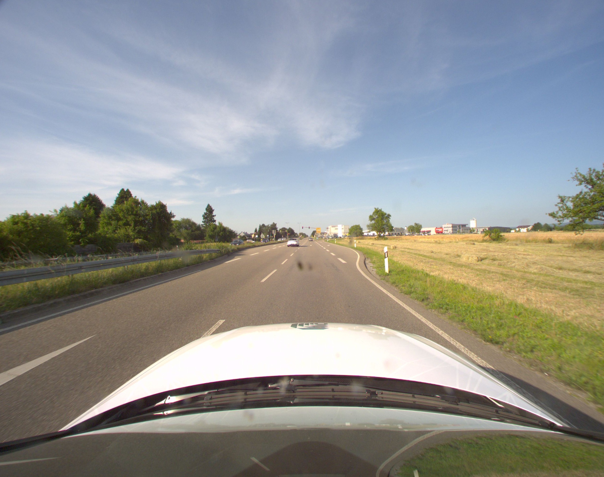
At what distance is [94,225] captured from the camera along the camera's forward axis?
96.6 feet

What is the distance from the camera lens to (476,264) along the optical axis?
1269 cm

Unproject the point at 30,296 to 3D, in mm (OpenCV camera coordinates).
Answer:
(-5935, 1266, 4866)

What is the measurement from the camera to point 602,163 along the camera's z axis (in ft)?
53.8

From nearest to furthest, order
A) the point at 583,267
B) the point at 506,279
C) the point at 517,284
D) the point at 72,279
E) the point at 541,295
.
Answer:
the point at 72,279, the point at 541,295, the point at 517,284, the point at 506,279, the point at 583,267

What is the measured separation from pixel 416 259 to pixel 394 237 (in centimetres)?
5406

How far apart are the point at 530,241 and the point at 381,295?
35508 mm

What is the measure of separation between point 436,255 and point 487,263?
19.0 feet

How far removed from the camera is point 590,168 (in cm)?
1560

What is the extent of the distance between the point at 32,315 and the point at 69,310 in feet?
1.68

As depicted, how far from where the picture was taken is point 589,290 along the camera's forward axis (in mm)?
6966

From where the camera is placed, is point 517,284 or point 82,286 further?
point 517,284

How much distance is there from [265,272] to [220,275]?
1.85 m

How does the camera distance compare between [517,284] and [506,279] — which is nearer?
[517,284]

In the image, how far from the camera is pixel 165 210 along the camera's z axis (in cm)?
4118

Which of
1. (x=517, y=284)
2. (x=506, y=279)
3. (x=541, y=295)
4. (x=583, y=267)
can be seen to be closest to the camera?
(x=541, y=295)

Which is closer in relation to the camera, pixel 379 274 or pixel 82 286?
pixel 82 286

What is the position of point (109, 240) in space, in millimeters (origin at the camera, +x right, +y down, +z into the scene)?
(-25962, 443, 29886)

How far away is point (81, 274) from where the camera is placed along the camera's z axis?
638cm

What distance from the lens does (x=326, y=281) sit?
306 inches

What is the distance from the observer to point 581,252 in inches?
626

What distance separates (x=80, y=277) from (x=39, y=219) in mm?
24758

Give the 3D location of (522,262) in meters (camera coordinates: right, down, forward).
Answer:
(10.22, 1.18, 10.68)
